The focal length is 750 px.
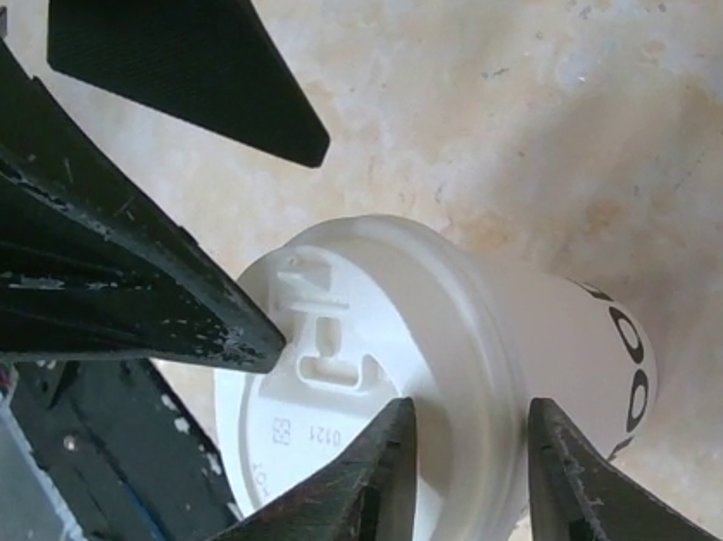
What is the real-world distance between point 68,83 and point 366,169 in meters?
0.26

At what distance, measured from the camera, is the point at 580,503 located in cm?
8.7

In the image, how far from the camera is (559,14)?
0.871 ft

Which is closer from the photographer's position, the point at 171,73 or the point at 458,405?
the point at 458,405

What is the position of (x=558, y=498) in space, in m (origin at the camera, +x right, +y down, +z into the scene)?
(0.026, 0.031, 0.095)

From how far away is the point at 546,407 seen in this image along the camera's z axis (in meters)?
0.13

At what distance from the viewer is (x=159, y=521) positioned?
41.7 centimetres

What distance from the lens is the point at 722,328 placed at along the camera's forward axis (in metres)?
0.22

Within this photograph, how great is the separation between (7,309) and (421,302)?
85mm

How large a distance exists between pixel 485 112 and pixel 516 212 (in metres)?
0.04

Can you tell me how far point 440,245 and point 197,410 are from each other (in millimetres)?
276

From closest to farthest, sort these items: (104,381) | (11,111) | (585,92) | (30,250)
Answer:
(11,111) → (30,250) → (585,92) → (104,381)

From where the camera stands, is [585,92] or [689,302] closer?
[689,302]

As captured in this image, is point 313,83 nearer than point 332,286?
No

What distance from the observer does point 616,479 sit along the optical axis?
0.312 ft

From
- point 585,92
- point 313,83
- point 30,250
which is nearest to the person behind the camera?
point 30,250

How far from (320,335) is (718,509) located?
0.474 ft

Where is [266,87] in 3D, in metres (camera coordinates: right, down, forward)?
(-0.024, -0.049, 0.211)

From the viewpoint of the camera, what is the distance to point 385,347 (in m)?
0.15

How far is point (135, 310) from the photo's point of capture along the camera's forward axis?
0.536 feet

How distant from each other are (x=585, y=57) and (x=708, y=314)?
10.0cm

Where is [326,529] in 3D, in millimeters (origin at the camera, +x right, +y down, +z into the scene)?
(-4, 29, 84)

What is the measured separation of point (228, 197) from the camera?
0.39 m
